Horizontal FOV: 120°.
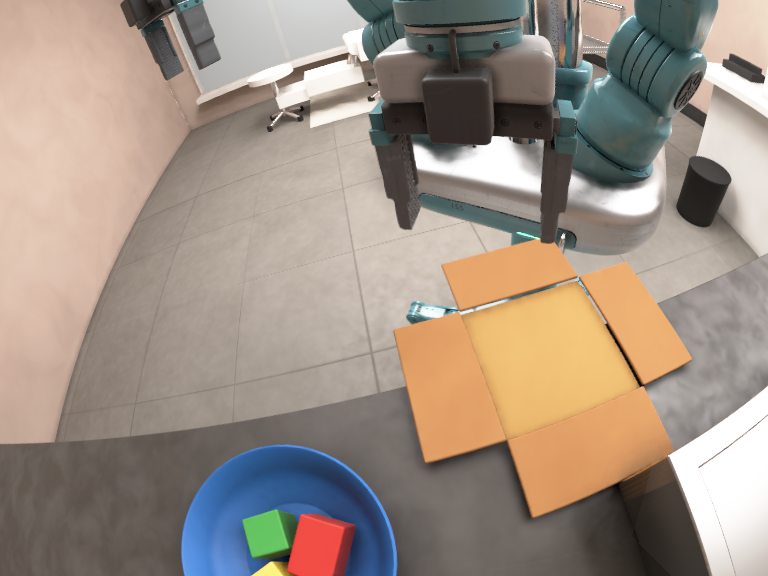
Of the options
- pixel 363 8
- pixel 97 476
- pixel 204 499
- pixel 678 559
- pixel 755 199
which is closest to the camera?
pixel 678 559

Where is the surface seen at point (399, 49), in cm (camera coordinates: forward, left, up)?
(16.8, -0.8, 12.8)

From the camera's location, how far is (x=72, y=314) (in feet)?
5.82

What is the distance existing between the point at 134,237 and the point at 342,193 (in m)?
1.82

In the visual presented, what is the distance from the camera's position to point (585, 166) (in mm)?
433

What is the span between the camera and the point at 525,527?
8.97 inches

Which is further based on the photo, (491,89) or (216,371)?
(216,371)

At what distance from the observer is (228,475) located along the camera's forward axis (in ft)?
0.87

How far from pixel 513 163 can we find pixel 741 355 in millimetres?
396

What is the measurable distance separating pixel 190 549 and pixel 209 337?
1556 mm

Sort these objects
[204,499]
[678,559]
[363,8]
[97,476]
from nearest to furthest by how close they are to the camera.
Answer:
[678,559] → [204,499] → [97,476] → [363,8]

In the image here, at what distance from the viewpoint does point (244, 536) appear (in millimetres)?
251

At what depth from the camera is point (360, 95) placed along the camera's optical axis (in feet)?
10.86

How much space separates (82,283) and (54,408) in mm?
900

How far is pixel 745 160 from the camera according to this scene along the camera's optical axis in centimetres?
115.1

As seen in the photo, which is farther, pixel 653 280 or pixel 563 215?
pixel 653 280

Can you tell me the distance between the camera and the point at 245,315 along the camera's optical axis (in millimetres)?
1663

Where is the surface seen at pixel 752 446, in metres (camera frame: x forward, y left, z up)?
(0.196, -0.349, -0.150)

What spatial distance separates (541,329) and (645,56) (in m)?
0.35

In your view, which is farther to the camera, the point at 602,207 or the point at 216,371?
the point at 216,371

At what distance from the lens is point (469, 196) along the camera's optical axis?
50.9cm

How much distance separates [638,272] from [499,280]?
1.42m

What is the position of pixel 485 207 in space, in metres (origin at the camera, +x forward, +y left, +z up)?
(0.506, -0.146, 0.116)
